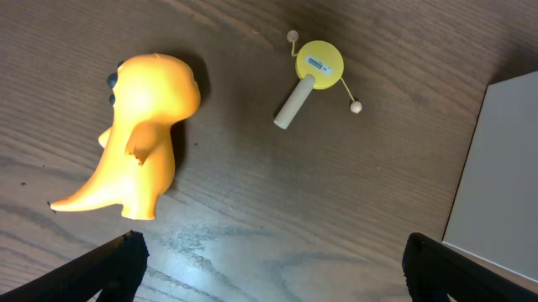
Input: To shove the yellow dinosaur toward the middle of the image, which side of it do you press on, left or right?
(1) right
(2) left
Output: (2) left
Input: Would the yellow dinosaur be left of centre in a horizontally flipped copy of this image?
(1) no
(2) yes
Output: (1) no
